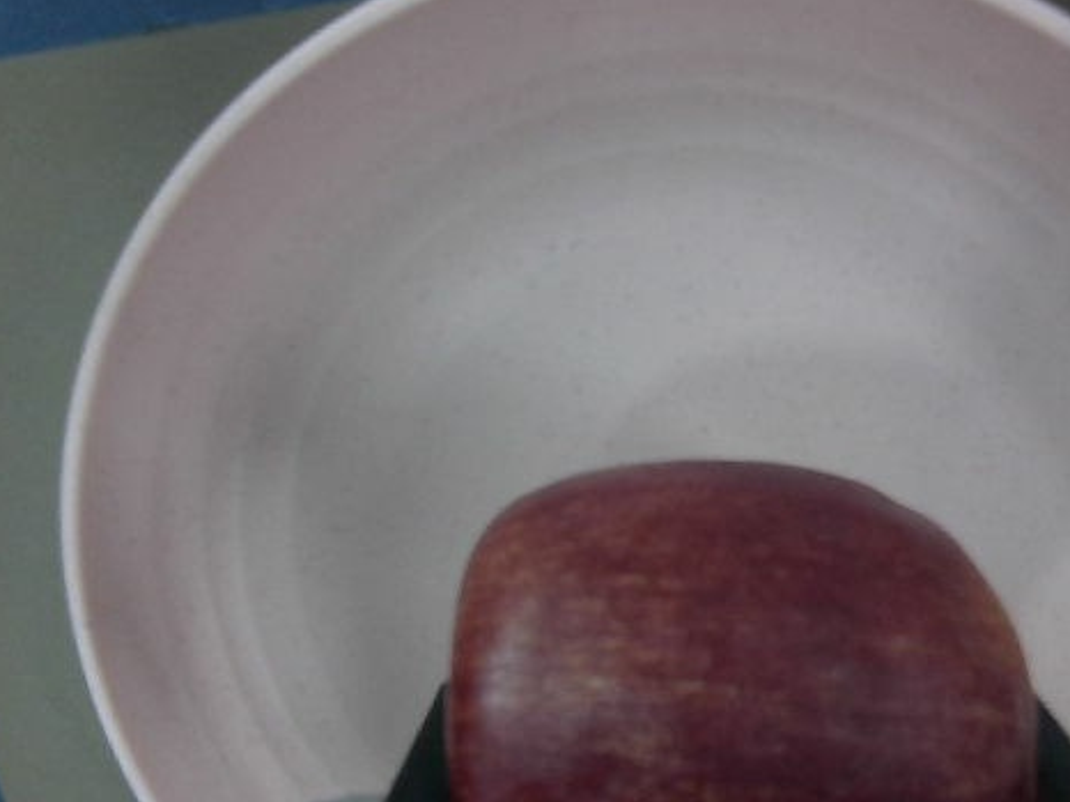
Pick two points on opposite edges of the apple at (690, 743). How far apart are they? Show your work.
Physical span ~ 6.2 cm
Endpoints: (448, 743), (1034, 743)
Span in the image = 1034 - 448 = 586 px
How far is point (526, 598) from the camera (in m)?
0.112
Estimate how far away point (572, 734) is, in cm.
10.4
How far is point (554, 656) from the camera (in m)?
0.107
